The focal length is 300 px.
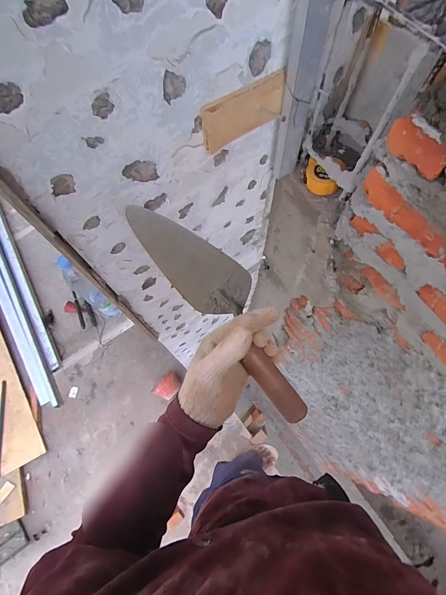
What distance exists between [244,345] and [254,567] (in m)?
0.17

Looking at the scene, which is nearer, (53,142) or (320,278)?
(53,142)

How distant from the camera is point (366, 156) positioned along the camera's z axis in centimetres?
44.8

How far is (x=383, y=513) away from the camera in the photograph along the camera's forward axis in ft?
7.03

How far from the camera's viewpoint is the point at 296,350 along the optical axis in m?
1.14

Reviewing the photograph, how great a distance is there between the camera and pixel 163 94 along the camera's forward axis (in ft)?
1.16

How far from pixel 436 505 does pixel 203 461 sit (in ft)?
2.66

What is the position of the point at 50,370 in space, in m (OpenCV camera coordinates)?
(-0.549, 0.234, 0.959)

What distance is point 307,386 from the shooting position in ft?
4.13

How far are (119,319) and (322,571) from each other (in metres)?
0.94

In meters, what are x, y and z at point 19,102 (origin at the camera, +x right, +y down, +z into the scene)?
(-0.180, -0.172, 0.280)

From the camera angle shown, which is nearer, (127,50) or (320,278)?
(127,50)

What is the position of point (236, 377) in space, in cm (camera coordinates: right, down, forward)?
(1.5, 9.3, 34.7)

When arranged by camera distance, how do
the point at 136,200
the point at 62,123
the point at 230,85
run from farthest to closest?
the point at 136,200 > the point at 230,85 > the point at 62,123

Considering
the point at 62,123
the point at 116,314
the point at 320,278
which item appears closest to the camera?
the point at 62,123

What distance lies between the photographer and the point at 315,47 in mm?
383

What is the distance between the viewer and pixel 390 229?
44.3 cm

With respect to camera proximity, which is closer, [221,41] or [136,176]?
[221,41]

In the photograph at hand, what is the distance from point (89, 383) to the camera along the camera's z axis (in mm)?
2599

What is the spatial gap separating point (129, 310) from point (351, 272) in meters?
0.47

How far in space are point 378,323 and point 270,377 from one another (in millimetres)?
352

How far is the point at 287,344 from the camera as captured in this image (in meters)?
1.20

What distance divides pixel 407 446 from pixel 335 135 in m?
0.77
